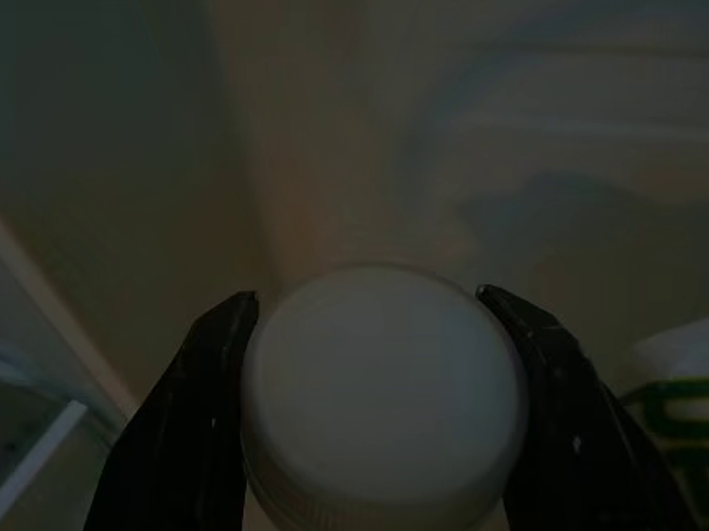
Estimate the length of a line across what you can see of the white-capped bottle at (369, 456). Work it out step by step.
Physical span ≈ 3.1 cm
Edge pixels: (244, 451), (512, 463)
Span in the image = √((512 - 244)² + (463 - 451)²) = 268 px
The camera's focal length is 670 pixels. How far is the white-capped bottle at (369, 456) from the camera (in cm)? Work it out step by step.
Depth = focal length × physical span / span in the image = 670 × 3.1 / 268 = 7.8 cm
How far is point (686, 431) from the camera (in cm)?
7.6
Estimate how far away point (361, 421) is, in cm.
7.7
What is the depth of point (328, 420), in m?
0.077
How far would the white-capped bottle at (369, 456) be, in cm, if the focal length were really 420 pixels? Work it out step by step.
Depth = focal length × physical span / span in the image = 420 × 3.1 / 268 = 4.9 cm
